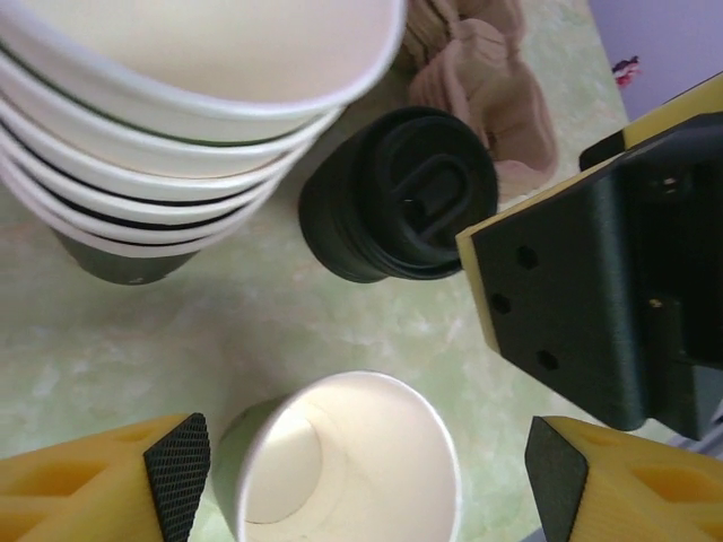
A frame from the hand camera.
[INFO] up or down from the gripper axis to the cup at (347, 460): down
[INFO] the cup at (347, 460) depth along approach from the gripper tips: 9.4 cm
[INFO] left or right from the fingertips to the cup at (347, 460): left
